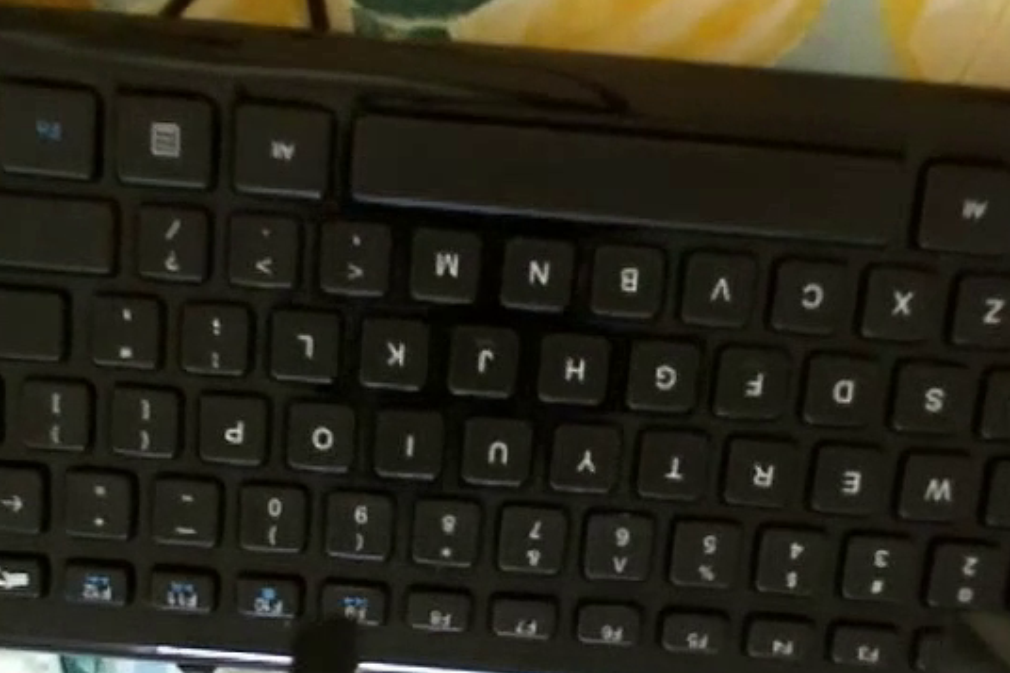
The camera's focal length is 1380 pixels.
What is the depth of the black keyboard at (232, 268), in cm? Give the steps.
Physical span ≈ 13.3 cm
Opposite edges: (202, 659), (251, 31)
Span in pixels = √((251 - 202)² + (659 - 31)²) = 630 px
Distance from the camera = focal length × physical span / span in pixels = 1380 × 13.3 / 630 = 29.1 cm
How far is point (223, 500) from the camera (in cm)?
29.8
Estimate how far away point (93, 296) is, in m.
0.286
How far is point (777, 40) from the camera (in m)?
0.290
